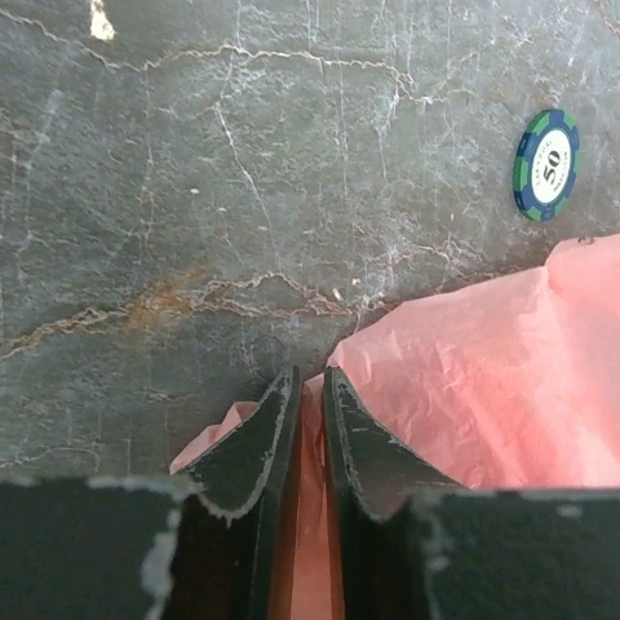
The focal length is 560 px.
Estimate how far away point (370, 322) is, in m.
0.167
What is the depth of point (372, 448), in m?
0.091
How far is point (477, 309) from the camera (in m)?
0.177
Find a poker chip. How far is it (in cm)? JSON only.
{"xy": [544, 177], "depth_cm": 20.2}
